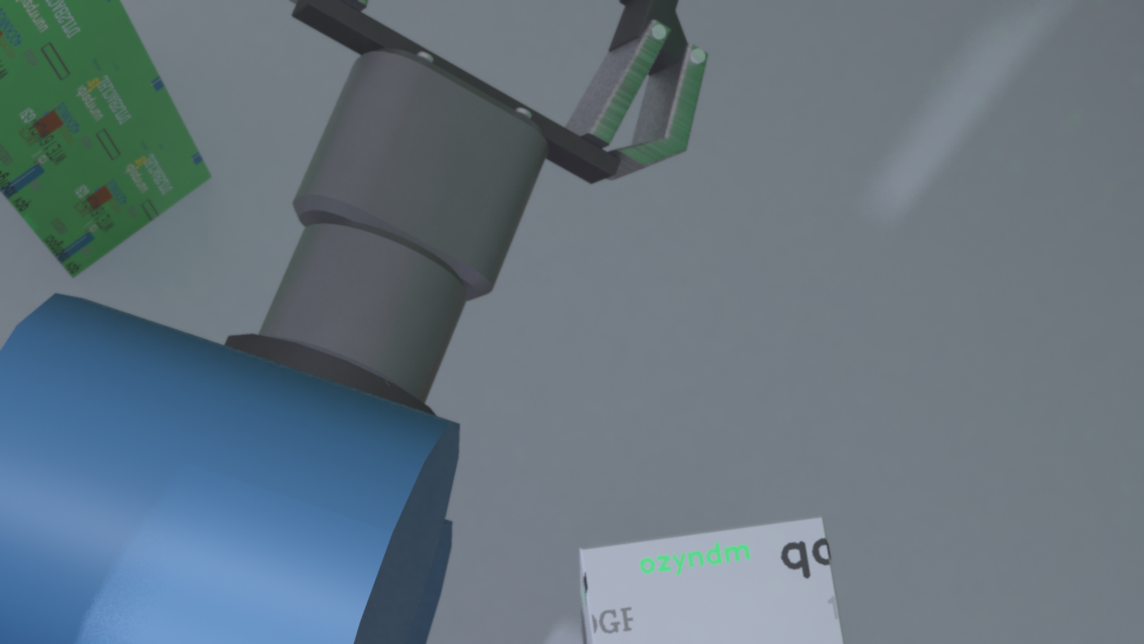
Query: Estimate the camera's range to pixel (840, 449).
Result: 81.8cm
Query: Could you check if pixel (343, 530) is closer to the camera than 90cm?
Result: yes
Query: i need the depth for pixel (270, 356)
Result: 56.9cm
Query: Which of pixel (382, 78) or pixel (239, 440) is the shorter distance from the camera?
Result: pixel (239, 440)
Query: Pixel (32, 190) is how far from the camera?
Result: 75.0cm
Query: Give the 3D distance separating pixel (270, 356) and pixel (335, 366).
Result: 1.8cm
Query: From this vantage point, how far off is pixel (335, 366)?
Result: 56.5cm
Query: I need the actual distance from pixel (840, 449) to pixel (343, 530), not the on-screen one.
Result: 41.1cm
